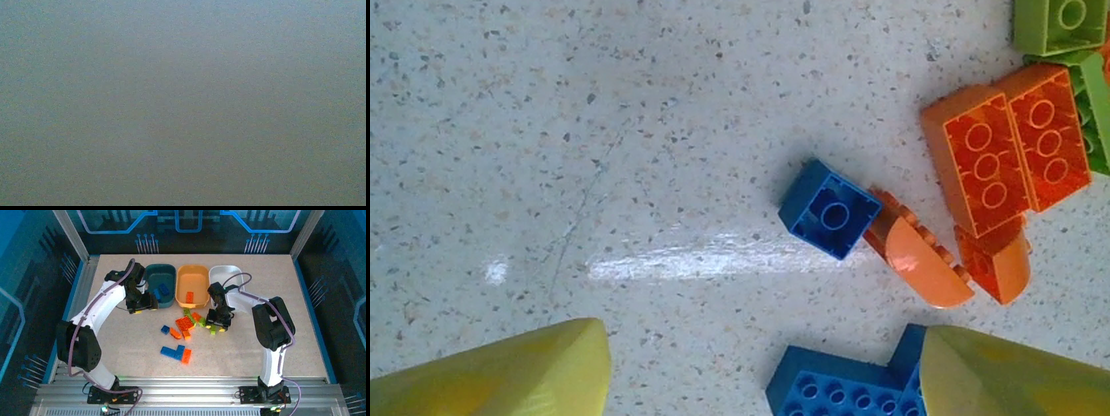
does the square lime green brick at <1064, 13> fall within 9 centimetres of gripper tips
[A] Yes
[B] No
B
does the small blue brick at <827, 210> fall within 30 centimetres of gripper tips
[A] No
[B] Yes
B
